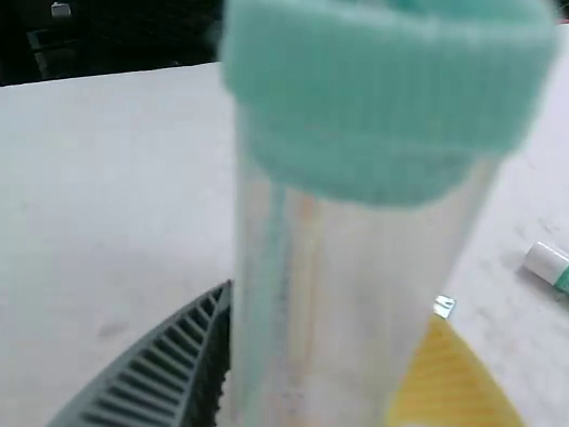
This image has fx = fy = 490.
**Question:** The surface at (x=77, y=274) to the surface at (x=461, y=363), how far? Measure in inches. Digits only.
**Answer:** 9.6

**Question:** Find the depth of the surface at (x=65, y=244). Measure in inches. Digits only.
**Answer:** 11.9

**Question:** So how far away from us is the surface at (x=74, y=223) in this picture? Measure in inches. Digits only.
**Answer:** 12.4

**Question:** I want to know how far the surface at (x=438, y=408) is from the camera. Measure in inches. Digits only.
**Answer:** 3.6

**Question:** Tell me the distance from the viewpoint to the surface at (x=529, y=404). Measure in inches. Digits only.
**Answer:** 9.6

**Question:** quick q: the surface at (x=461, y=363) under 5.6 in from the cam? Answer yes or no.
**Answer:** yes

